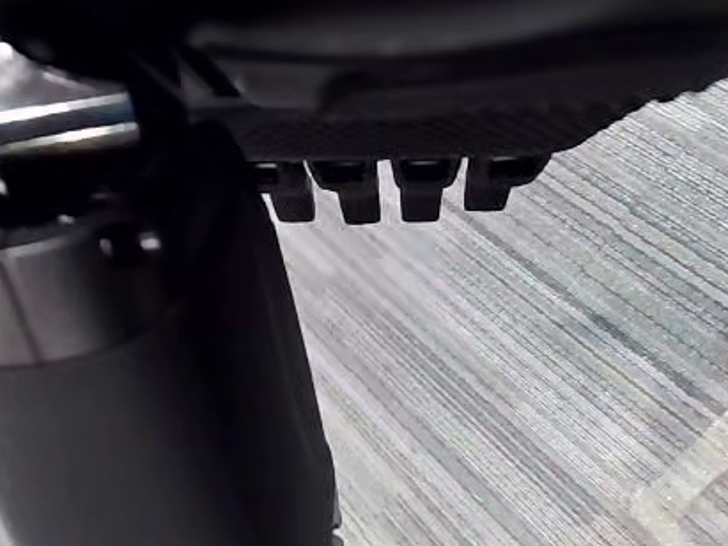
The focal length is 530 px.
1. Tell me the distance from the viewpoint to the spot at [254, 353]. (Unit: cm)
Around 5.9cm.
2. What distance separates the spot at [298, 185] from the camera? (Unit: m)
Around 0.110m.
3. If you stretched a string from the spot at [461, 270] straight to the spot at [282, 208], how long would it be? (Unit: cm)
Around 54.0cm.
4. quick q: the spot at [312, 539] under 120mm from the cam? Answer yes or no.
Yes.
